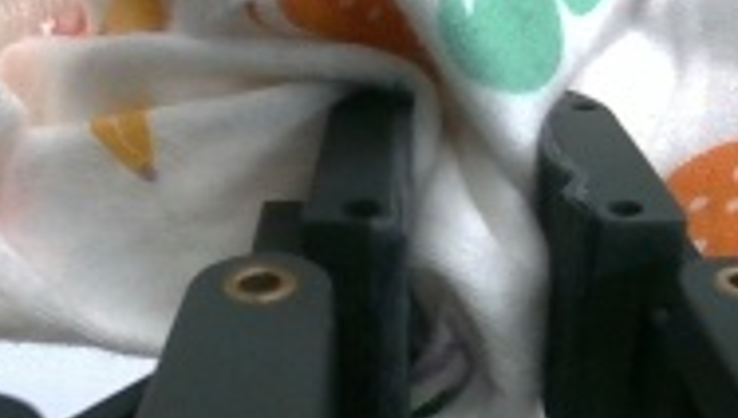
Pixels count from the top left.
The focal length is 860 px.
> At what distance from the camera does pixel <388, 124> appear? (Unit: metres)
It's roughly 0.100 metres from the lens.
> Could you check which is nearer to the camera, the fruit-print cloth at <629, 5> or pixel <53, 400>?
The fruit-print cloth at <629, 5> is nearer the lens.
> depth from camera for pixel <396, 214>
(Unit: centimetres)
Maybe 8.4 centimetres.
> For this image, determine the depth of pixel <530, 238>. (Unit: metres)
Around 0.097 metres.
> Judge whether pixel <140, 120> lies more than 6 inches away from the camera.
no
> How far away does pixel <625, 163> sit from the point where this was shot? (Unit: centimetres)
Looks like 9.2 centimetres.
